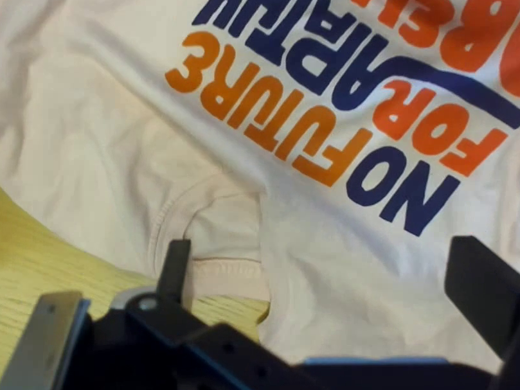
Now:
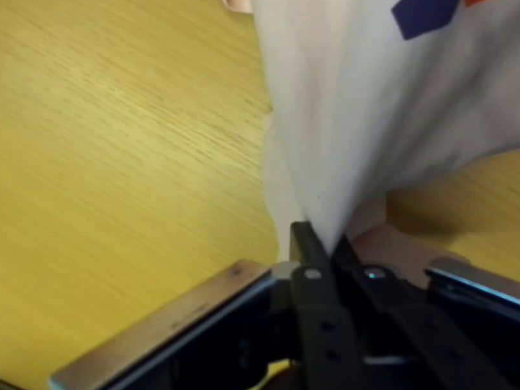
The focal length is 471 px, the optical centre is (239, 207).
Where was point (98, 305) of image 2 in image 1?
out of view
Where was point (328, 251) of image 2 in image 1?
on the gripper
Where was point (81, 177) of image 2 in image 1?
out of view
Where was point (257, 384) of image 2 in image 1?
on the gripper
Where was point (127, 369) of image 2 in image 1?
on the gripper
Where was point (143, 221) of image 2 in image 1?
out of view
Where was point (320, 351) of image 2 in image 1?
on the gripper
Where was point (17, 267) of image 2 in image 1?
out of view
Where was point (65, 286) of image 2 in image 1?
out of view
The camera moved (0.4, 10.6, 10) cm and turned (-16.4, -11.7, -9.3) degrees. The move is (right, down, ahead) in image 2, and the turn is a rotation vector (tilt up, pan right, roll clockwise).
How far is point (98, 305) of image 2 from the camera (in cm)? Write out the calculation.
In image 1: out of view, so can't triangulate
Estimated depth ≈ 38.5 cm
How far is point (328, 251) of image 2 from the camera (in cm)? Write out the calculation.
In image 1: it moves with the camera, so can't triangulate
Estimated depth ≈ 14.8 cm
